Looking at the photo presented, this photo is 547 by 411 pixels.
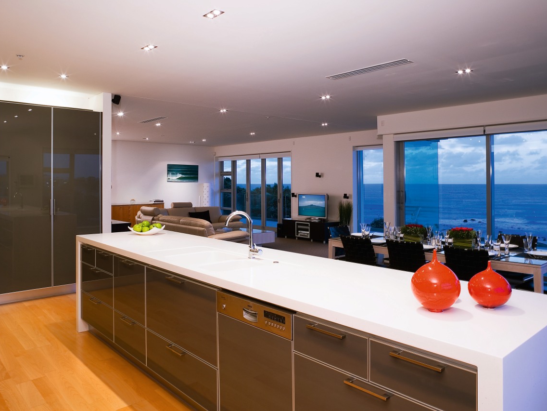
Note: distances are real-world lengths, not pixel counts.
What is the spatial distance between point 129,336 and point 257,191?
9.65 metres

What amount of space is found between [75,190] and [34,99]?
1.25 metres

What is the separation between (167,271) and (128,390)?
0.92 meters

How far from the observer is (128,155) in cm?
1194

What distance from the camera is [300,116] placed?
24.4 ft

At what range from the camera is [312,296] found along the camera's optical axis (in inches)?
71.1

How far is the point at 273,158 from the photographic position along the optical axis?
476 inches

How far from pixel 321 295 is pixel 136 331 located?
179cm

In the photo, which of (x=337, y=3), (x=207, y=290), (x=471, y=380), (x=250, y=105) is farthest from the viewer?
(x=250, y=105)

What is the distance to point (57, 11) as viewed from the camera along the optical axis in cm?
298

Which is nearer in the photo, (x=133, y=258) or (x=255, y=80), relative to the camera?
(x=133, y=258)

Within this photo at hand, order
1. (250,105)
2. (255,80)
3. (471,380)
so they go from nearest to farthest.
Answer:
1. (471,380)
2. (255,80)
3. (250,105)

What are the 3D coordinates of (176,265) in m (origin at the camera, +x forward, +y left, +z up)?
(2.55, 0.60, -0.37)

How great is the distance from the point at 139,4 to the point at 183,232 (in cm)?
489

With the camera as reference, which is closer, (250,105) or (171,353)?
(171,353)

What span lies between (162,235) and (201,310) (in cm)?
195

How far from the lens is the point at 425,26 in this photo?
3233 millimetres

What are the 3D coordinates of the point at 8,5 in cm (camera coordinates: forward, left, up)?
(288, 184, 139)

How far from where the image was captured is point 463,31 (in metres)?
3.32

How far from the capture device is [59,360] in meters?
3.36

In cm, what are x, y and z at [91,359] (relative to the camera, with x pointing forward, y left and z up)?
(338, 149, -126)

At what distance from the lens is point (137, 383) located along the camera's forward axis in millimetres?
2973

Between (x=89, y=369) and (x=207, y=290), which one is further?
(x=89, y=369)
